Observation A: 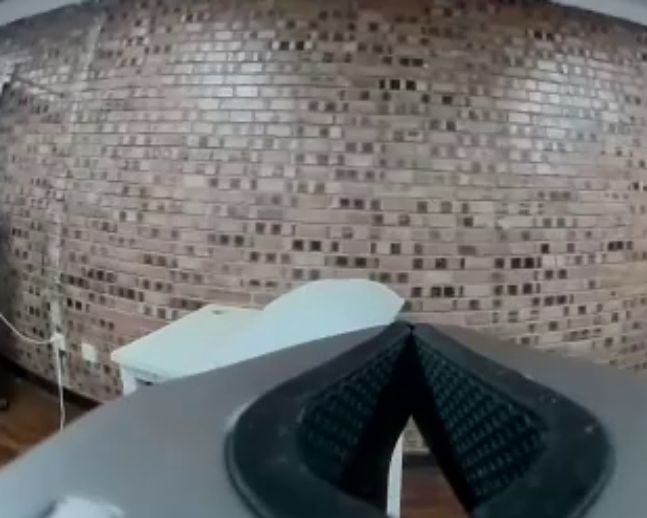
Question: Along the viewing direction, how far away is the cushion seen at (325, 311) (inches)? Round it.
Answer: 34 in

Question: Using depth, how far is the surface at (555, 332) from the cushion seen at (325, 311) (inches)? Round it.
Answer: 44 in

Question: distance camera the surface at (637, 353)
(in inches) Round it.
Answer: 46 in

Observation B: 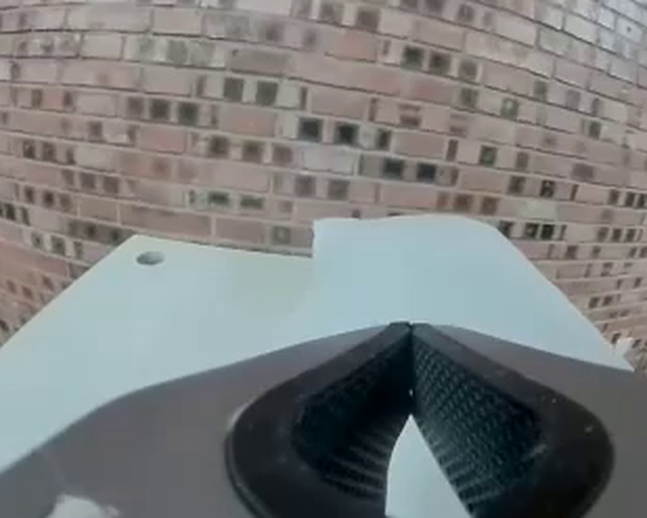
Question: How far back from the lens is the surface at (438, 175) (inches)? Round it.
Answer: 25 in

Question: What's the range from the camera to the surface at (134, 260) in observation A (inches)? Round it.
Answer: 59 in

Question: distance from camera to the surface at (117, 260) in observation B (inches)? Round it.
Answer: 25 in

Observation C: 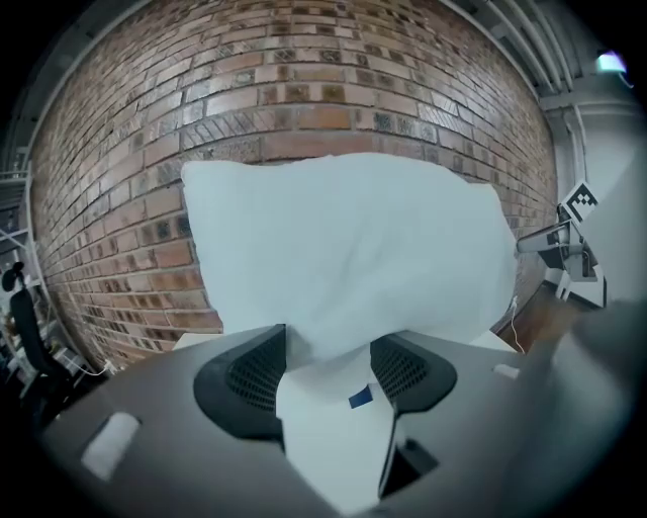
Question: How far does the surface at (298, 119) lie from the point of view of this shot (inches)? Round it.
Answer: 9 in

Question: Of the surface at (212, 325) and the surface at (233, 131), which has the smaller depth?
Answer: the surface at (233, 131)

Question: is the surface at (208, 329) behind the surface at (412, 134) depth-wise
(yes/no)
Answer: yes

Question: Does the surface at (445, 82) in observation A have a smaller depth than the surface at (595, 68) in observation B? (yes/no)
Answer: no

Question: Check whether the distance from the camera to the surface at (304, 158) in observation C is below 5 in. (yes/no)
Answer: no

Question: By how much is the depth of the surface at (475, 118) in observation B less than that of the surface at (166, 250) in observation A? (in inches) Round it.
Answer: 35 in

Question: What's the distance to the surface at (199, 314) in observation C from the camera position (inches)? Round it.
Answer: 12 in

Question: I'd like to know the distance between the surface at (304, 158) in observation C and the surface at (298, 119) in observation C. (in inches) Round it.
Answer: 3 in

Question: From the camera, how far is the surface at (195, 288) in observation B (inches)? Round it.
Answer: 24 in

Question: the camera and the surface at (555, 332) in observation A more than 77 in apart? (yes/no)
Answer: no

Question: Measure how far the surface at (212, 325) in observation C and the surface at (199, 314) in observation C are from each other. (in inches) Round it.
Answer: 2 in

